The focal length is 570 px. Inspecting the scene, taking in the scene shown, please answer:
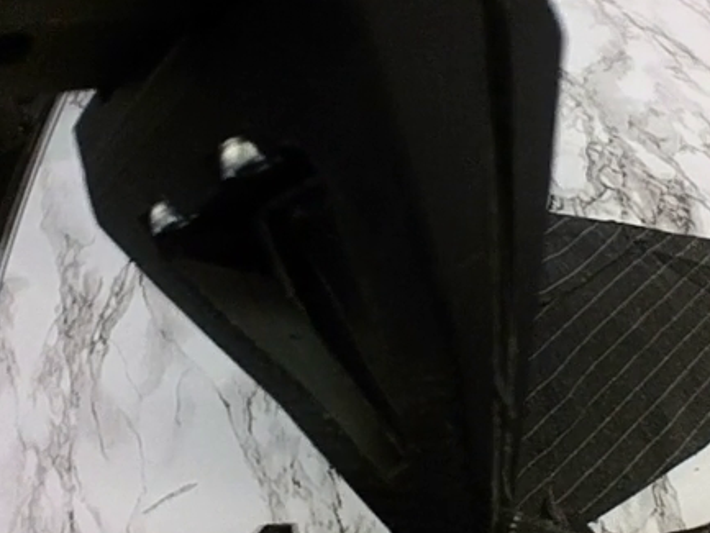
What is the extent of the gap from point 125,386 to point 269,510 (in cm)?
9.6

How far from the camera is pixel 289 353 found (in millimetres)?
82

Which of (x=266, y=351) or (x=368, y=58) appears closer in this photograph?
(x=368, y=58)

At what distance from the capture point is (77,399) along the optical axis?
25.5cm

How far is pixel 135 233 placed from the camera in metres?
0.080

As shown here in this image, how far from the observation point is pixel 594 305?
0.859 ft

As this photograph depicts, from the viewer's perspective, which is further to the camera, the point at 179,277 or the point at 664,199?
the point at 664,199

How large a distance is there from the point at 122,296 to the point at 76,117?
18.6 cm

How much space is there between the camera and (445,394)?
6.2cm

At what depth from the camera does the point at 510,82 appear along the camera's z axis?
6.1cm

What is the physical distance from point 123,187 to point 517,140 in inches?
2.10

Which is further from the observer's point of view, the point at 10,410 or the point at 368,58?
the point at 10,410

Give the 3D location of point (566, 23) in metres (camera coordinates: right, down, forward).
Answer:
(0.180, -0.210, 0.433)

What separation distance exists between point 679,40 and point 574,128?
19.5 centimetres

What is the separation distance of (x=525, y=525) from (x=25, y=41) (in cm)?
9.3

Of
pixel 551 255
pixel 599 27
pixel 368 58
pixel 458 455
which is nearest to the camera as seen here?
pixel 368 58

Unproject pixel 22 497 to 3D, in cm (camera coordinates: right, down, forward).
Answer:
(-16.2, 11.0, 22.5)

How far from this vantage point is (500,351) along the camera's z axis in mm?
64

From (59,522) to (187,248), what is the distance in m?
0.215

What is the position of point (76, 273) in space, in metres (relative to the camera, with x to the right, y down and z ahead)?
(-0.163, 0.004, 0.303)

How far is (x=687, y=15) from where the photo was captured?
0.449 m

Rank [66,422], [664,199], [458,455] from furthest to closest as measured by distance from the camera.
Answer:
1. [664,199]
2. [66,422]
3. [458,455]

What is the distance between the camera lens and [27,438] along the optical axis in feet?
0.797
